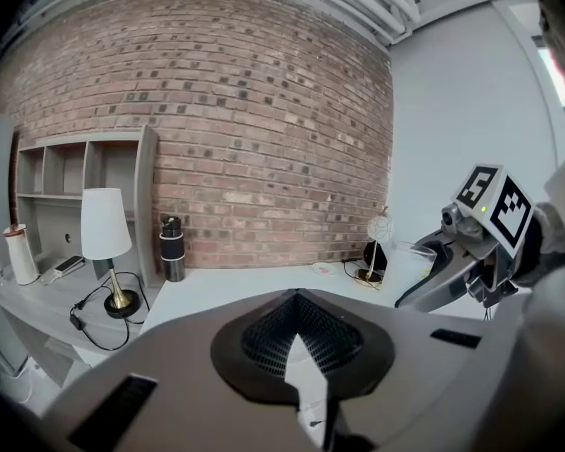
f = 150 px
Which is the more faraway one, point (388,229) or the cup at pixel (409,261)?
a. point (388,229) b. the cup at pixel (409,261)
a. point (388,229)
